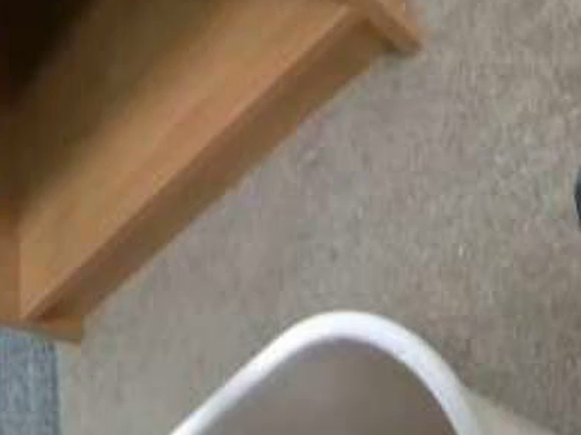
How far does the spot at pixel 403,221 lie from the point of view of this shot in centimetres? Answer in a sentence. The spot at pixel 403,221 appears at a camera distance of 52.3 cm.
Who's farther from the camera here, the spot at pixel 403,248 or the spot at pixel 117,381? Answer in a sentence. Of the spot at pixel 403,248 and the spot at pixel 117,381, the more remote from the camera is the spot at pixel 117,381.
Estimate the true distance between the spot at pixel 497,327 and the spot at pixel 403,248. I need it in centimetres. Answer in a sentence. As the crow flies, the spot at pixel 497,327 to the spot at pixel 403,248 is 8.0 cm.
Depth estimate for the spot at pixel 497,327, please. I need it in centimetres. Answer in a sentence. Along the camera's viewing axis, the spot at pixel 497,327 is 46.6 cm out.
What's the camera depth reading for the spot at pixel 32,60 in centimetres? Answer in a sentence. The camera sees the spot at pixel 32,60 at a depth of 73.1 cm.
distance camera the spot at pixel 370,29
I need it in centimetres. Answer in a sentence. The picture puts the spot at pixel 370,29 at a depth of 54.4 cm.
Quick one: depth of the spot at pixel 548,95 in centimetres? Answer in a sentence. The spot at pixel 548,95 is at a depth of 47.8 cm.
